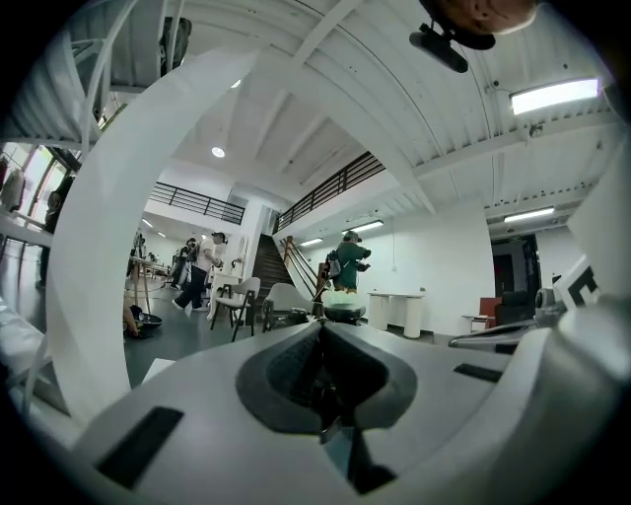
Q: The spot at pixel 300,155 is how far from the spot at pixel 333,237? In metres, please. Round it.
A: About 3.7 m
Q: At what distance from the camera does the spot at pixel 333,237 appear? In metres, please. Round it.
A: About 4.8 m
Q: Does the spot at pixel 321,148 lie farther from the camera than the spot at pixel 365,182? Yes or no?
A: Yes
